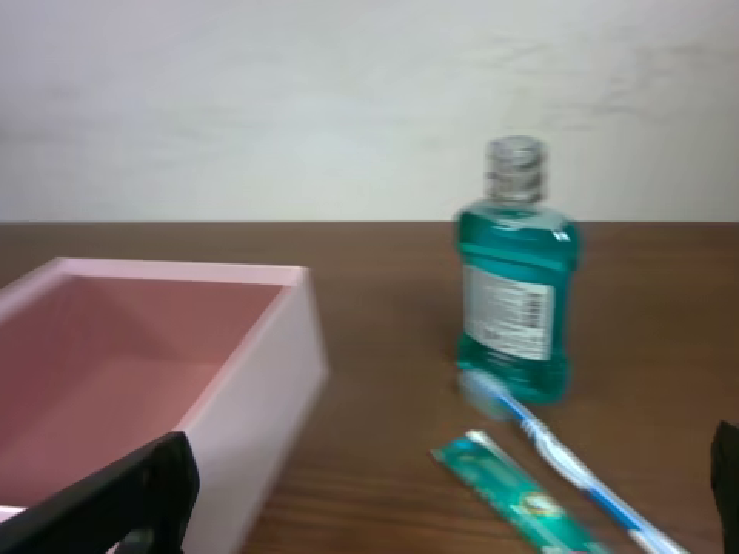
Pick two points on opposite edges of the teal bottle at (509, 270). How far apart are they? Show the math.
Real span ≈ 6.9 cm
Endpoints: (464, 270), (575, 270)
Span in the image = 575 - 464 = 111 px
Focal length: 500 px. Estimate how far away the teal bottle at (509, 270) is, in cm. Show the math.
Depth = focal length * real span / span in the image = 500 * 6.9 / 111 = 31.1 cm
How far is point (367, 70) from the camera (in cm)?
56.0
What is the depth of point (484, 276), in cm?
31.4
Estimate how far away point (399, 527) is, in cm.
27.0
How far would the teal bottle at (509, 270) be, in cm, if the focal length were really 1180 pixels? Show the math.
Depth = focal length * real span / span in the image = 1180 * 6.9 / 111 = 73.4 cm
